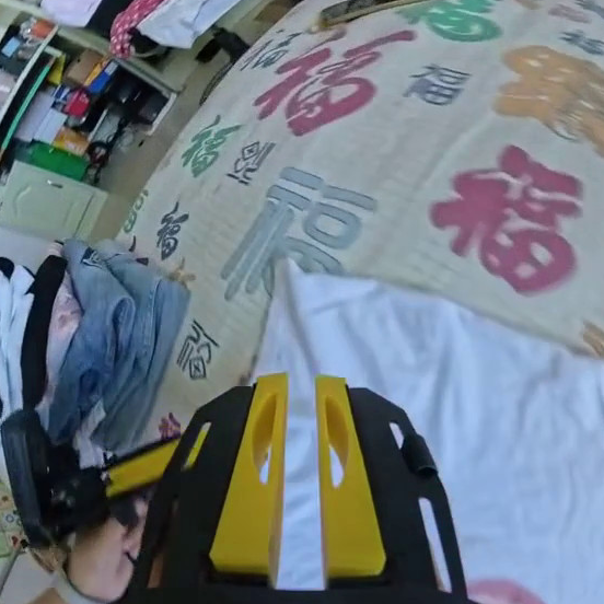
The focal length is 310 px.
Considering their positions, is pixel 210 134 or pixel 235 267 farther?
pixel 210 134

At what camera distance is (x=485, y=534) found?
15.1 centimetres

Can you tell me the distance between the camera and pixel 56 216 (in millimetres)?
1450

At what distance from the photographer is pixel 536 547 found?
0.424 feet

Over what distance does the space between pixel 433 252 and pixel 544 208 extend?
98mm

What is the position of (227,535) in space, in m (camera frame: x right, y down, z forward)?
(-0.017, 0.049, 0.052)

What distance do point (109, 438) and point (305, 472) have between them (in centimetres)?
30.1

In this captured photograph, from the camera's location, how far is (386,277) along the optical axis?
24.2cm

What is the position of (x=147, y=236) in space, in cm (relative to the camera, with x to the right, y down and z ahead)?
(-23.3, -10.9, 44.5)

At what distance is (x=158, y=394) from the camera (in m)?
0.347

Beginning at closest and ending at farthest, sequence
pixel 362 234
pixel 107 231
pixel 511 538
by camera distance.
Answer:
pixel 511 538, pixel 362 234, pixel 107 231

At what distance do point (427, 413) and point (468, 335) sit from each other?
6.3 cm

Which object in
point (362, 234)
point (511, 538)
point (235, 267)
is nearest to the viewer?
point (511, 538)

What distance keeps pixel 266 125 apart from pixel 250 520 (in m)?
0.414

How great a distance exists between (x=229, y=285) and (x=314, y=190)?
0.416 feet

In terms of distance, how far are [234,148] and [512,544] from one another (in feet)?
1.622

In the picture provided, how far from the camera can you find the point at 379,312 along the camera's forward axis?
239mm

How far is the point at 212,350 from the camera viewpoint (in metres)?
0.314

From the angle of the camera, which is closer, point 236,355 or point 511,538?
point 511,538

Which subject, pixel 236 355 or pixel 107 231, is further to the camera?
pixel 107 231

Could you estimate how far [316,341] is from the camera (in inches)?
10.16

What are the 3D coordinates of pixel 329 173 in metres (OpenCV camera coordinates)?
(0.026, -0.125, 0.294)

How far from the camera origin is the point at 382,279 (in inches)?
9.58
